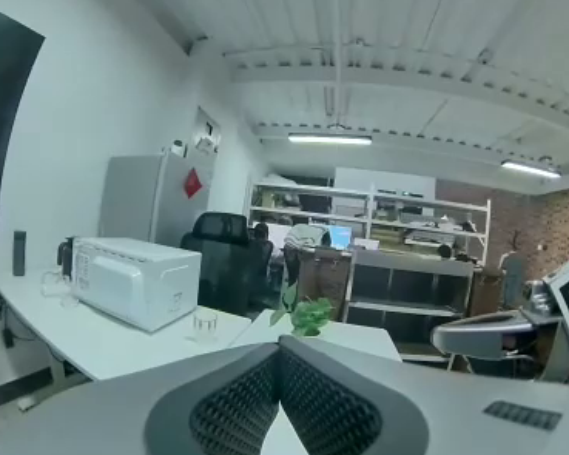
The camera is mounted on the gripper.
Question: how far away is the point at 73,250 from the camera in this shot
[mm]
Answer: 721

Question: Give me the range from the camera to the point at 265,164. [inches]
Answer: 182.5

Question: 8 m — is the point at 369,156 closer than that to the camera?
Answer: yes

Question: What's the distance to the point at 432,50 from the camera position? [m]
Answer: 1.590

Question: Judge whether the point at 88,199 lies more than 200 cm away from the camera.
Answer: no

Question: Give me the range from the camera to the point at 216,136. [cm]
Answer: 225.3

